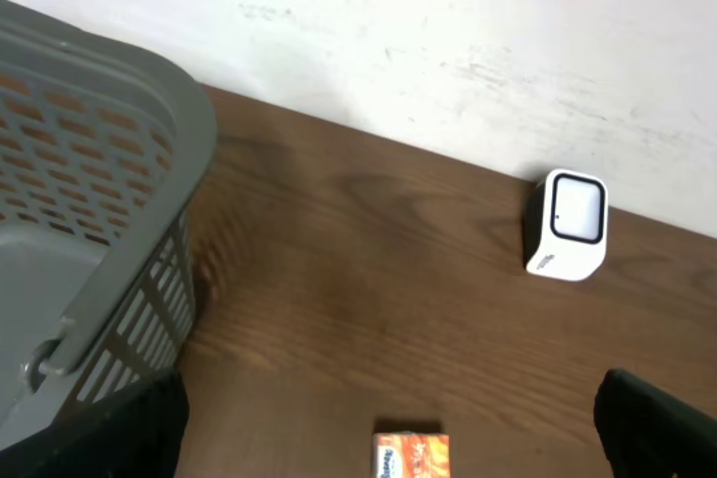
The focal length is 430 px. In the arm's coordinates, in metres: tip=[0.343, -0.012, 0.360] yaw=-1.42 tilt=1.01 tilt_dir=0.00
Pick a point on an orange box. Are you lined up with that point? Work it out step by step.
Orange box: at (413, 456)
Spot straight below the gripper: (294, 469)
Gap right in the picture ≈ 0.108 m
Gap up in the picture ≈ 0.012 m
Picture right, in the arm's axes = (cos(yaw), sin(yaw)) = (cos(-1.42), sin(-1.42)) = (0.150, -0.989)
Picture up, in the arm's axes = (-sin(yaw), cos(yaw)) = (0.989, 0.150)
Move = gap right × picture right + gap up × picture up = 0.108 × (0.150, -0.989) + 0.012 × (0.989, 0.150) = (0.028, -0.105) m
Target = tip + move = (0.343, -0.012) + (0.028, -0.105) = (0.371, -0.117) m
Distance to move = √(0.028² + (-0.105)²) = 0.109 m
Lined up (within 0.02 m)? 0.109 ≥ 0.02, so no
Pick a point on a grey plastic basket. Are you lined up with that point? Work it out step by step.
Grey plastic basket: at (88, 132)
Spot straight below the gripper: (294, 469)
Gap right in the picture ≈ -0.194 m
Gap up in the picture ≈ 0.222 m
Picture right, in the arm's axes = (cos(yaw), sin(yaw)) = (cos(-1.42), sin(-1.42)) = (0.150, -0.989)
Picture up, in the arm's axes = (-sin(yaw), cos(yaw)) = (0.989, 0.150)
Move = gap right × picture right + gap up × picture up = -0.194 × (0.150, -0.989) + 0.222 × (0.989, 0.150) = (0.190, 0.225) m
Target = tip + move = (0.343, -0.012) + (0.190, 0.225) = (0.533, 0.213) m
Distance to move = √(0.190² + 0.225²) = 0.294 m
Lined up (within 0.02 m)? 0.294 ≥ 0.02, so no
